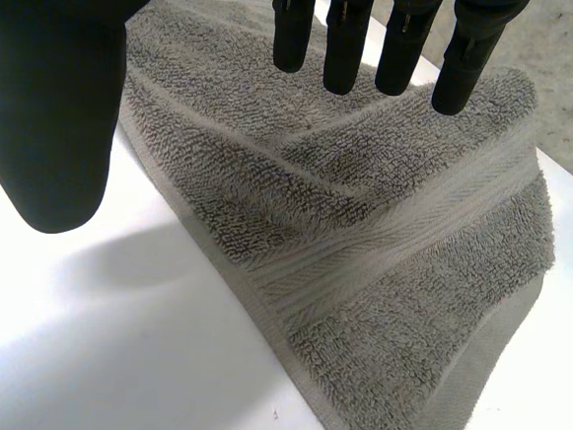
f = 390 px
Operator: Which object lies further away from the lens, the spot at pixel column 404, row 104 or the spot at pixel column 302, row 207?
Robot: spot at pixel column 404, row 104
Operator: Quick one: the spot at pixel column 155, row 291 or the spot at pixel column 500, row 306, which is farther out from the camera?
Robot: spot at pixel column 500, row 306
Operator: How far away from the viewer does the spot at pixel column 136, row 426 sit? Report lengths in cm. Just the number.
Robot: 11.7
Operator: Based on this photo, what's the distance between the spot at pixel column 404, row 104 and the spot at pixel column 500, row 306? Report lengths in cm. Just the number.
Robot: 12.7
Operator: From the camera's point of view, is the spot at pixel column 157, row 244 more than 7 cm away?
Robot: yep
Operator: Could you estimate how far the spot at pixel column 392, row 153 is from the camera? Report lengths in cm. Just the number.
Robot: 21.7
